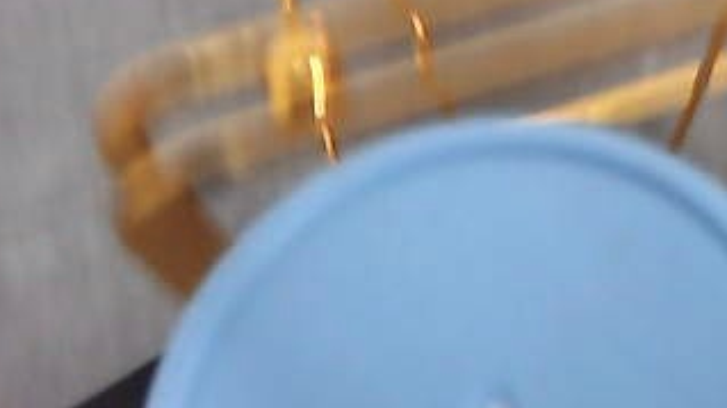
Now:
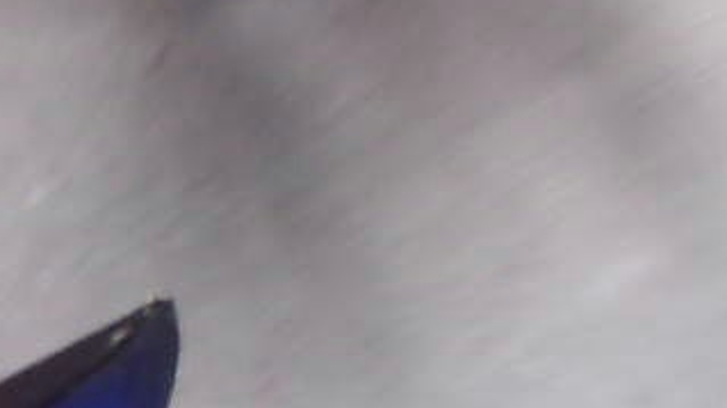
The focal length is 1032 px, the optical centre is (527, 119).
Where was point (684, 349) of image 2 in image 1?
out of view
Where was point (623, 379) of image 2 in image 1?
out of view
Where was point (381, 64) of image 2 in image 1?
out of view
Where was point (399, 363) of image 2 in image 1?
out of view
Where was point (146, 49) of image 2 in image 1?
out of view
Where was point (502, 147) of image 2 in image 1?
out of view
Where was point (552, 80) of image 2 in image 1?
out of view
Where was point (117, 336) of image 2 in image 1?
on the gripper
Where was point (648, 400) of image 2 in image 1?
out of view
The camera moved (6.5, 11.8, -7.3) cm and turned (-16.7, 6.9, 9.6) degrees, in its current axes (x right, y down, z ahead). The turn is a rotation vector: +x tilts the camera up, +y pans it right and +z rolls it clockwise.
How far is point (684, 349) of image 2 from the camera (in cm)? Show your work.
Same point in image 1: out of view, so can't triangulate
Depth by eye ≈ 32.5 cm
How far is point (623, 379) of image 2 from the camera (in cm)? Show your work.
Same point in image 1: out of view, so can't triangulate
Depth by eye ≈ 32.3 cm
